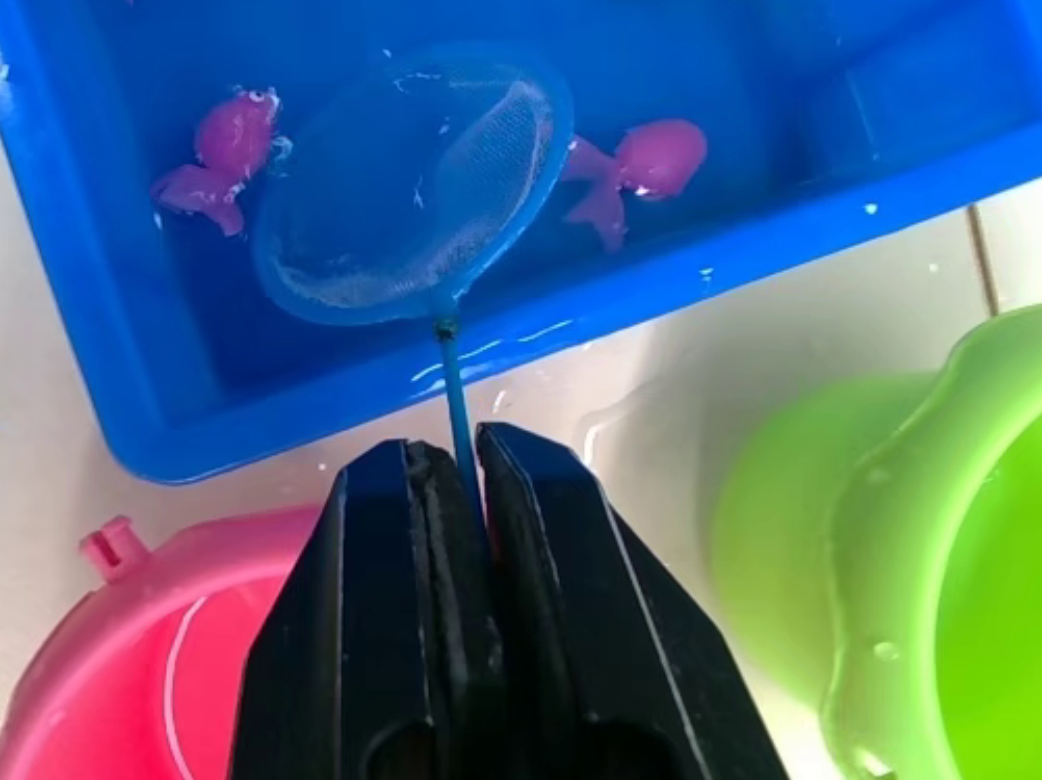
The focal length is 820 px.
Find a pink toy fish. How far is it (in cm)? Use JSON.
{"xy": [660, 157], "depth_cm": 20.9}
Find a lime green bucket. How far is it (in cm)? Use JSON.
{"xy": [891, 521], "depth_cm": 14.5}
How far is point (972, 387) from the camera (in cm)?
14.4
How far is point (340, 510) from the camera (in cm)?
7.5
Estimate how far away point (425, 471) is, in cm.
8.2
